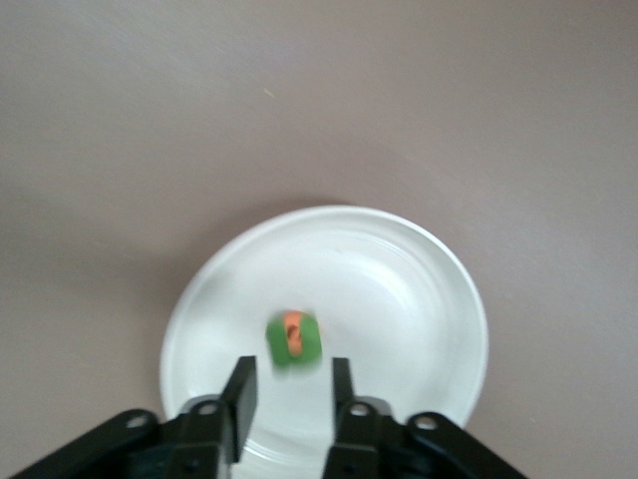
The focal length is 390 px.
The distance from the camera to the surface at x=539, y=223 minus the distance to the surface at x=29, y=129 comes out to 6.6 centimeters.
Measured in 3D, the distance from the surface at x=150, y=442 to the surface at x=539, y=223 is 26.6 centimeters.
The range from the camera to the surface at x=426, y=161 is 24.5 centimeters.
The distance from the camera to the surface at x=474, y=117 is 24.6 centimeters.
Between the surface at x=150, y=442 and the surface at x=273, y=358, the one closer to the camera is the surface at x=150, y=442.
